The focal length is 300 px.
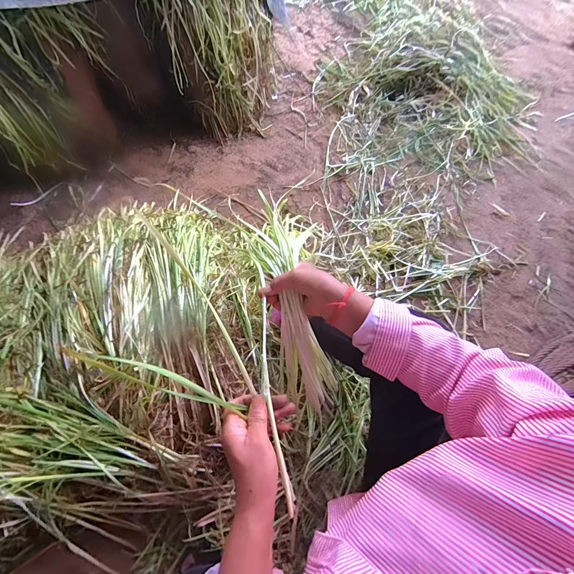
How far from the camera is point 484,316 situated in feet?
2.770

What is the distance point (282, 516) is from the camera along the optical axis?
55.7cm

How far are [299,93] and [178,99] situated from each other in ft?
1.556

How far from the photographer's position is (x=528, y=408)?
254 millimetres

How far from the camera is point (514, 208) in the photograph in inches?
39.33

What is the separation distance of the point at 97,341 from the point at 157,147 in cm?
74.7

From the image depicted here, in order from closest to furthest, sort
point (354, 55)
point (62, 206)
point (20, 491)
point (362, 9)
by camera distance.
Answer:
point (20, 491) → point (62, 206) → point (354, 55) → point (362, 9)

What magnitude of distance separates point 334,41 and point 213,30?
30.44 inches

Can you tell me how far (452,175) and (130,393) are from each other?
3.792 ft

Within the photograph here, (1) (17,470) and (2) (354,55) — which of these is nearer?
(1) (17,470)

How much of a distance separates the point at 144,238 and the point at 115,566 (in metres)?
0.697

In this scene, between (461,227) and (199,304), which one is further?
(461,227)

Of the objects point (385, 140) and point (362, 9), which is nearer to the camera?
point (385, 140)

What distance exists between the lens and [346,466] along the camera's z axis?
0.595 m

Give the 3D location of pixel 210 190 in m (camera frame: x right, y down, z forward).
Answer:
(-0.259, -0.326, 1.025)

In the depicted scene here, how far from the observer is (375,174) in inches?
41.99

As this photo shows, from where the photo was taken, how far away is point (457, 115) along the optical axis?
1.111m

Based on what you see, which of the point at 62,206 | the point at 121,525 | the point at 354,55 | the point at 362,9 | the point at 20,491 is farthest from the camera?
the point at 362,9

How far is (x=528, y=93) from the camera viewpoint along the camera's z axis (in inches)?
48.07

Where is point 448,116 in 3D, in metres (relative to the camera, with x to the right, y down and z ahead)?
(0.594, -0.628, 1.118)

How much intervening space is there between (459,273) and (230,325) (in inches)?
25.99

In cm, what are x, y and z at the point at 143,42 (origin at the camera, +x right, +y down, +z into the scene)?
(-45.2, -77.0, 95.8)

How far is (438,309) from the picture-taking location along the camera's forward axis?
0.849 m
